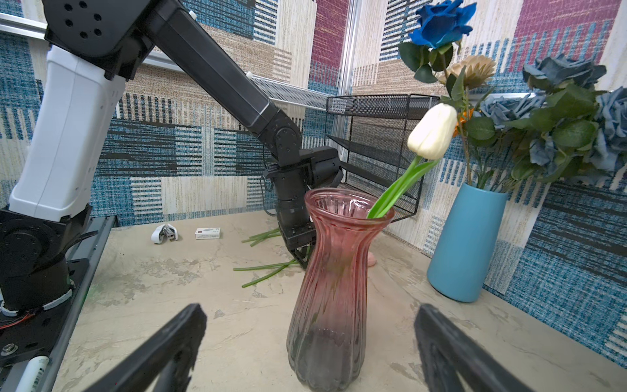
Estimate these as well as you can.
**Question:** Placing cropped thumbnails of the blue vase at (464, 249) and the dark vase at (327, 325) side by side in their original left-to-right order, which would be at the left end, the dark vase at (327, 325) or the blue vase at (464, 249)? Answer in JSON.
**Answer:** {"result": "the dark vase"}

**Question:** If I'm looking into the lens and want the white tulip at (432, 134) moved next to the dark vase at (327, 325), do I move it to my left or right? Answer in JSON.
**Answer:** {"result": "right"}

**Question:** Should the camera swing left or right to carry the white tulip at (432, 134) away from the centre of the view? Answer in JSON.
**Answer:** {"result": "left"}

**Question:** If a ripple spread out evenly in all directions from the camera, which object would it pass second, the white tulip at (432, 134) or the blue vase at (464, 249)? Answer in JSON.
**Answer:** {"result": "the blue vase"}

